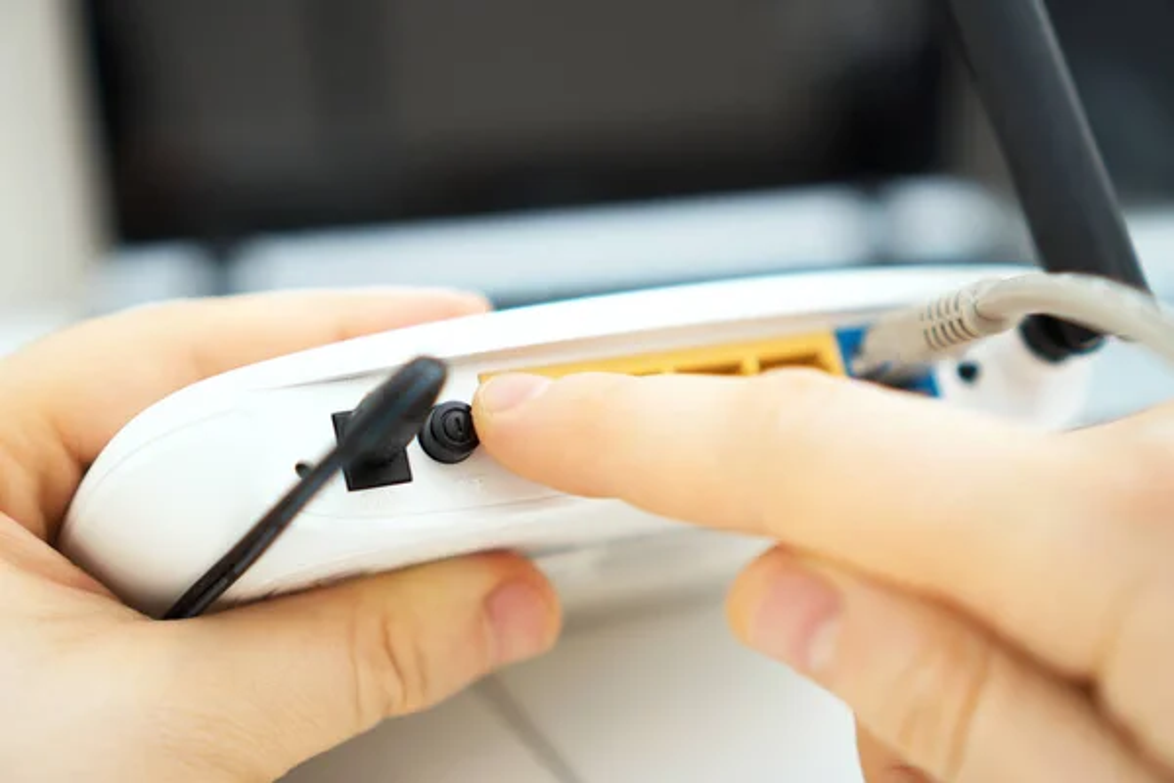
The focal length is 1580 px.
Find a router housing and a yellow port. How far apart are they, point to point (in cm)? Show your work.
Router housing: at (476, 502), depth ≈ 23.0 cm
Yellow port: at (713, 361), depth ≈ 24.8 cm
Difference in the image plane ≈ 4.2 cm
Depth difference = 24.8 − 23.0 = 1.8 cm
Straight-line distance = √(difference in the image plane² + depth difference²) = √(4.2² + 1.8²) = 4.6 cm
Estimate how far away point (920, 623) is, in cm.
19.4
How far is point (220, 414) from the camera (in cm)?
22.2
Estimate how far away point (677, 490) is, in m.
0.203
